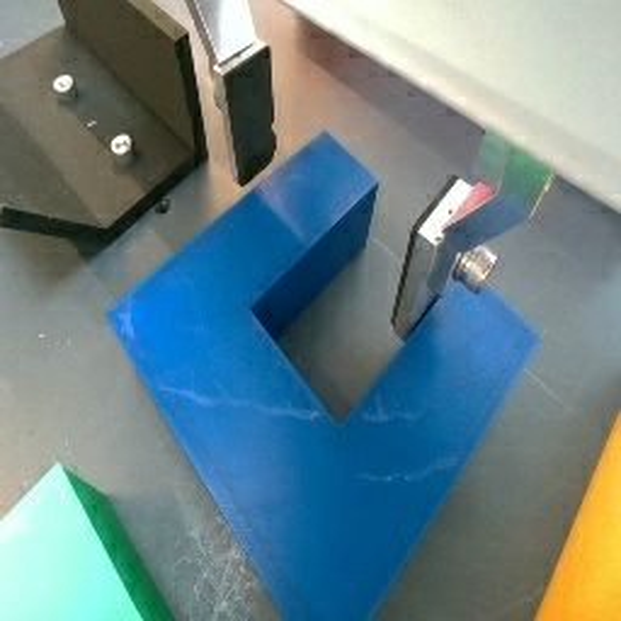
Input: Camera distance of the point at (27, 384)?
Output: about 0.140 m
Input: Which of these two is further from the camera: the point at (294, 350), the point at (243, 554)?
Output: the point at (294, 350)
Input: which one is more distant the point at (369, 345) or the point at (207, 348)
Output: the point at (369, 345)
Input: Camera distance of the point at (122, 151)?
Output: about 0.172 m
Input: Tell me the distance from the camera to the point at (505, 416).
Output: about 0.142 m
